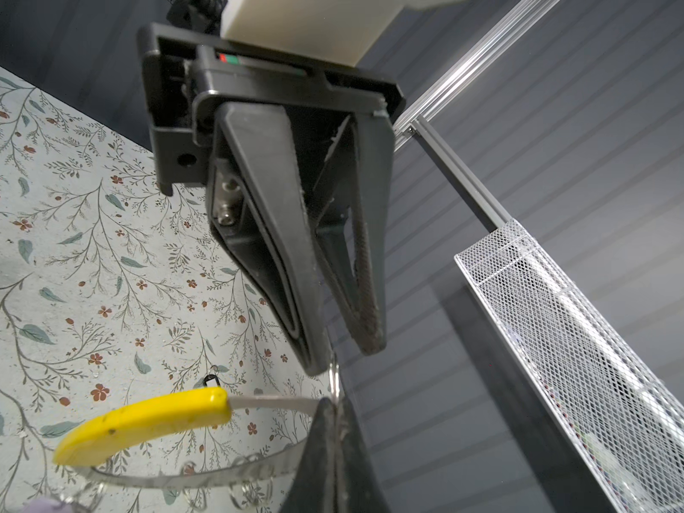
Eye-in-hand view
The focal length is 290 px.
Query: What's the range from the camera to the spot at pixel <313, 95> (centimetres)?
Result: Close to 10.1 centimetres.
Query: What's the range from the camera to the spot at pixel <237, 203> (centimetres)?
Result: Close to 11.7 centimetres.
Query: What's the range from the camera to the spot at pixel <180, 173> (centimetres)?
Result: Close to 11.7 centimetres.
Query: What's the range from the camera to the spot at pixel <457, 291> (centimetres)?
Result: Close to 59.3 centimetres.
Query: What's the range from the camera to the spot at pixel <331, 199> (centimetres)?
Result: Close to 12.4 centimetres.
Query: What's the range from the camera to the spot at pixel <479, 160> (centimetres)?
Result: Close to 65.2 centimetres.
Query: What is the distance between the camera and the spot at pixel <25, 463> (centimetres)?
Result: The spot at pixel <25, 463> sits about 24.4 centimetres away.
